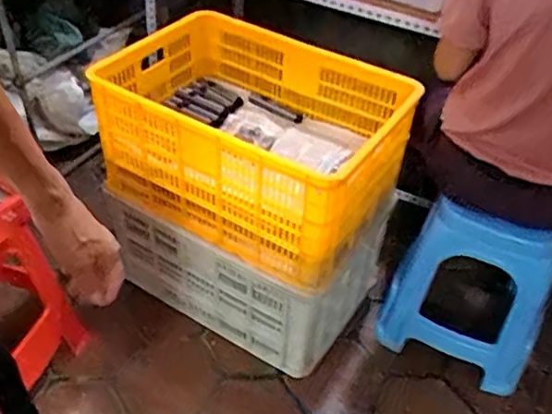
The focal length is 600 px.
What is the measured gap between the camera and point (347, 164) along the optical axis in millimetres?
1442

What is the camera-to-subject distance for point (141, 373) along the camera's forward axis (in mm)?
1413

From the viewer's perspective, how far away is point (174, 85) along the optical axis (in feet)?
4.88

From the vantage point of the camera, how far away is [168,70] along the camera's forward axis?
1442 mm

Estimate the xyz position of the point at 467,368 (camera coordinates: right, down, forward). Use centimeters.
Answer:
(44.6, 37.6, 139.3)

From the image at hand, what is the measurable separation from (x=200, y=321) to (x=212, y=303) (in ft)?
0.28

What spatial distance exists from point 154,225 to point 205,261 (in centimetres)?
16.0

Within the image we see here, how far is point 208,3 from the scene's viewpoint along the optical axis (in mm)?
2373

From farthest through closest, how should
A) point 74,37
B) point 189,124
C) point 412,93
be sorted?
point 74,37 > point 412,93 > point 189,124

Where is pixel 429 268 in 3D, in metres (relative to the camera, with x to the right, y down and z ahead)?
(0.354, 0.142, 1.380)

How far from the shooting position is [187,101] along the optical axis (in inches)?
59.48

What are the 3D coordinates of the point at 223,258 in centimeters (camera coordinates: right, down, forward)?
(-11.6, 11.3, 132.0)

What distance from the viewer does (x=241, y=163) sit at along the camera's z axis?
1.13 meters

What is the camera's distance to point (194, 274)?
142.7 cm

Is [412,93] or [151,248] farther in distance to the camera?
[151,248]

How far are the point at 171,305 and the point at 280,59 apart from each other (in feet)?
2.22

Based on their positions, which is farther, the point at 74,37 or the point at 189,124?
the point at 74,37

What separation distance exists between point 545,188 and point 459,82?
0.859ft

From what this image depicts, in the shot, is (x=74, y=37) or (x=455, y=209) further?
(x=74, y=37)

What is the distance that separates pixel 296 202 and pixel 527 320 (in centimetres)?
59.9

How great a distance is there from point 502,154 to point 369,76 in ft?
1.19

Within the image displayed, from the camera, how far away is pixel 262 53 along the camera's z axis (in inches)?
58.42

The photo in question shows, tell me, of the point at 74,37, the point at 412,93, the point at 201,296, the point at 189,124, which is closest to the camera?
the point at 189,124
